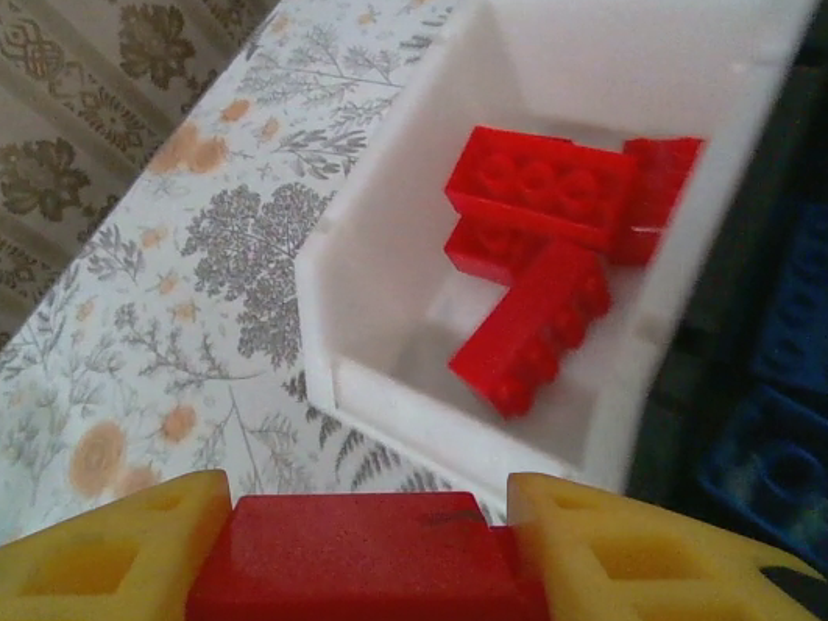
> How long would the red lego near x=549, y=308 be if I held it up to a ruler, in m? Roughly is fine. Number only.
0.06
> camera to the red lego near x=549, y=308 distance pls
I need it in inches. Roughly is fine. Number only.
8
